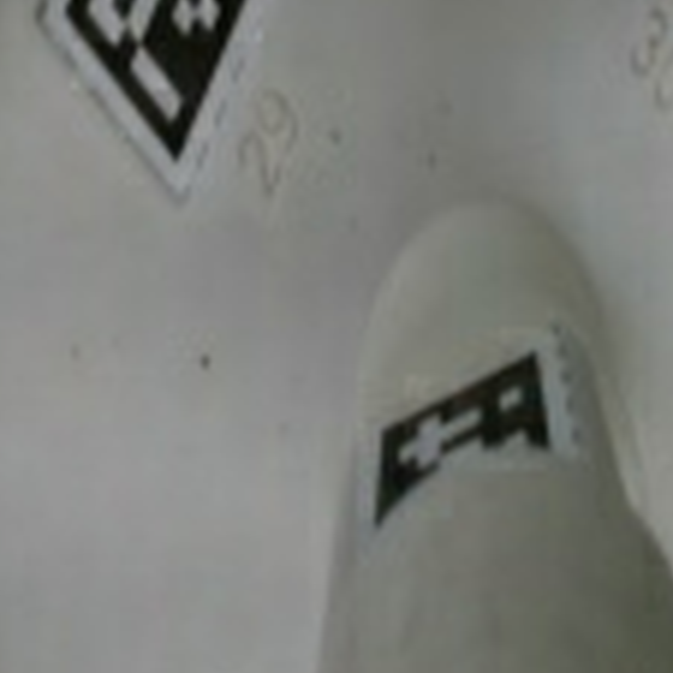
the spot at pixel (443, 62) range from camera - 14.1 centimeters
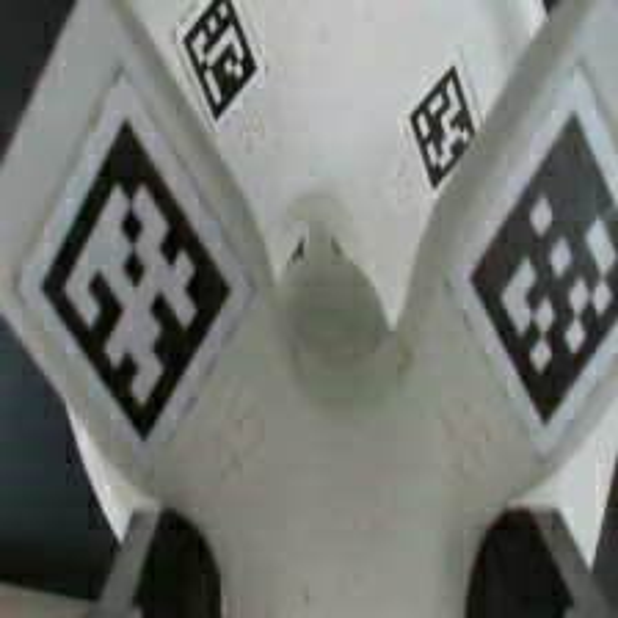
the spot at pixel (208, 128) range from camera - 16.5 centimeters
